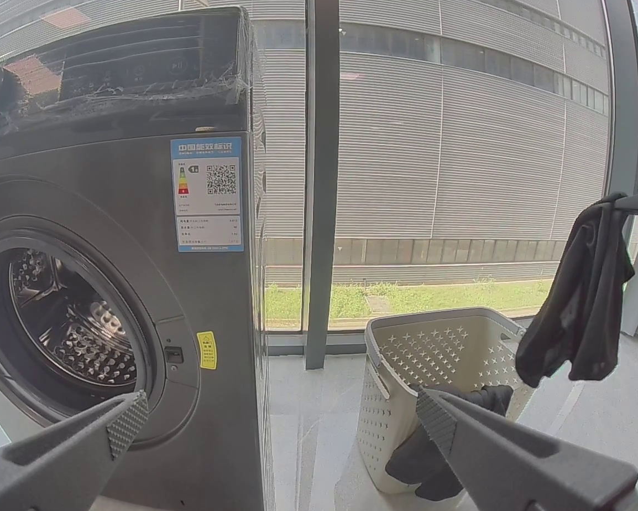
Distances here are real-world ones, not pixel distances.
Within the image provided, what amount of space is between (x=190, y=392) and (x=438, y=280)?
1025mm

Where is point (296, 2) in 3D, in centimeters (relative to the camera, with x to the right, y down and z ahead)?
(-4.4, -78.1, 71.1)

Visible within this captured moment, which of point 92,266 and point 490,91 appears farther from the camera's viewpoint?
point 490,91

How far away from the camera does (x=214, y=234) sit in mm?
272

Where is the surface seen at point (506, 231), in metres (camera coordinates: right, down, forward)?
(0.775, -0.096, 1.098)

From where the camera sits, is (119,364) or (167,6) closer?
(119,364)

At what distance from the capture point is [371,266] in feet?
3.502

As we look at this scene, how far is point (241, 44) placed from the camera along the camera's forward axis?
21.7 centimetres

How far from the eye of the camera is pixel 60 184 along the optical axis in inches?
8.91

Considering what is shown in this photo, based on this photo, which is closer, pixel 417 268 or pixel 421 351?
pixel 421 351

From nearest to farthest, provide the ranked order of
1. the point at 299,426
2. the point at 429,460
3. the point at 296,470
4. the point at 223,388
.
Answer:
the point at 223,388 → the point at 429,460 → the point at 296,470 → the point at 299,426

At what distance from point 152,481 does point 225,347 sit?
388 mm

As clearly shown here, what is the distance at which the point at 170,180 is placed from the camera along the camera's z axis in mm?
247

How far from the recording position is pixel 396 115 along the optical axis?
0.892m

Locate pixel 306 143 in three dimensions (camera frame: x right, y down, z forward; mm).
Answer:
(-32, -332, 826)

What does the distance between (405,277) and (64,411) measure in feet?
3.580

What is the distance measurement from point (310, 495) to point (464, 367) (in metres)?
0.527

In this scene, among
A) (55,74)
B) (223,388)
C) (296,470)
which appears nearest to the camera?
(55,74)

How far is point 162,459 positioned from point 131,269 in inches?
13.78

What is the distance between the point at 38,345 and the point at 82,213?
0.363 metres

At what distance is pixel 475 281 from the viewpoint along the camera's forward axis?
115.9 centimetres

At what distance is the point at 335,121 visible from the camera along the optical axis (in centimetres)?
73.8

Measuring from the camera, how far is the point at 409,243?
41.63 inches
